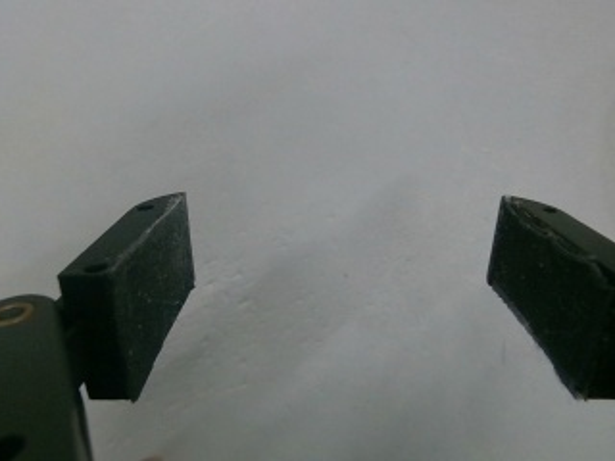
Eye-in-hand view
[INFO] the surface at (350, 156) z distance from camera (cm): 15.6
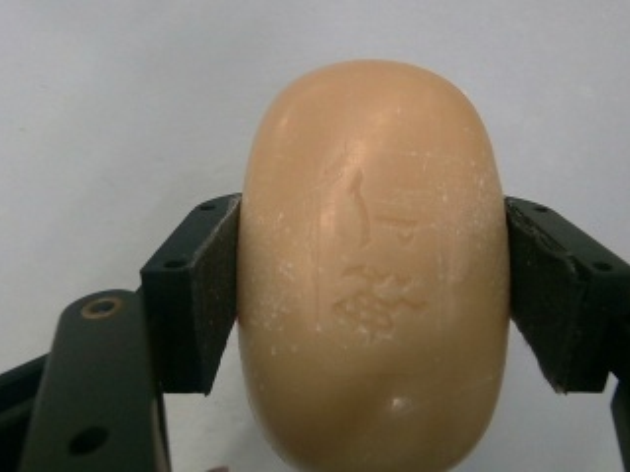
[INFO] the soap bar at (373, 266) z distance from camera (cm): 7.5
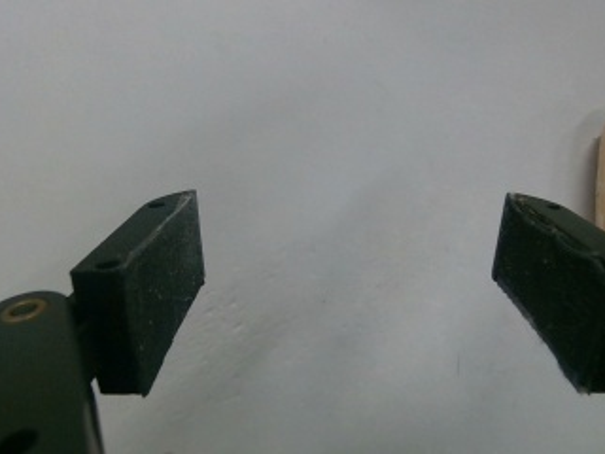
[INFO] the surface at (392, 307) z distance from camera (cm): 16.0
